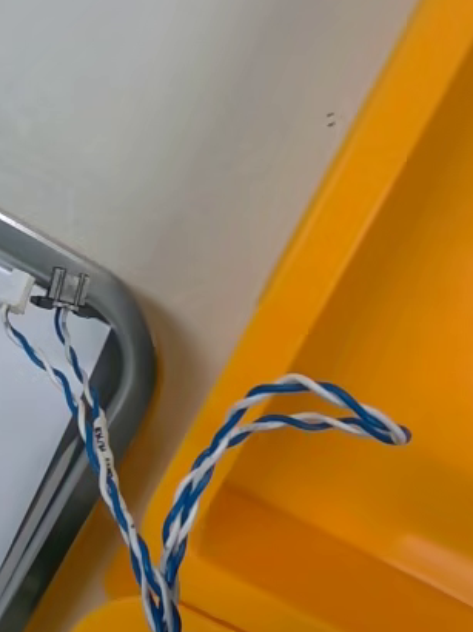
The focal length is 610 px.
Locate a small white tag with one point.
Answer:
(102, 433)

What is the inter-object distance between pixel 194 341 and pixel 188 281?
0.02m

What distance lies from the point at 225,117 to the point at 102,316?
87 mm

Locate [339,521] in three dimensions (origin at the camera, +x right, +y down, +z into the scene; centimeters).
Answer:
(4.3, 8.5, 24.9)

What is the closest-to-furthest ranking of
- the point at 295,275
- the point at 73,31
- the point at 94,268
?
the point at 295,275 → the point at 94,268 → the point at 73,31

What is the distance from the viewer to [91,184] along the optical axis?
0.770 feet

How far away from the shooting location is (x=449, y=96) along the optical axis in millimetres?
233

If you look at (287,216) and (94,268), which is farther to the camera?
(287,216)

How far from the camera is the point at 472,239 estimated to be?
0.782ft

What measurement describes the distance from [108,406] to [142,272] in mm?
55

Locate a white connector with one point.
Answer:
(20, 293)

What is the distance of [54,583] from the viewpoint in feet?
0.82

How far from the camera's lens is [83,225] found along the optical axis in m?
0.24

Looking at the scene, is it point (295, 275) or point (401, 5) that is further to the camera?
point (401, 5)

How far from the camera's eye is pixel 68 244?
0.24 metres

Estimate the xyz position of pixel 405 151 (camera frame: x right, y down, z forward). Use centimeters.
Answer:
(4.4, -4.3, 17.1)

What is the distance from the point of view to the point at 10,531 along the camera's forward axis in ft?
0.80

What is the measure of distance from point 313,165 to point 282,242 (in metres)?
0.03

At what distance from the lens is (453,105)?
233 millimetres

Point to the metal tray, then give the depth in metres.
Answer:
[124, 355], 0.212 metres
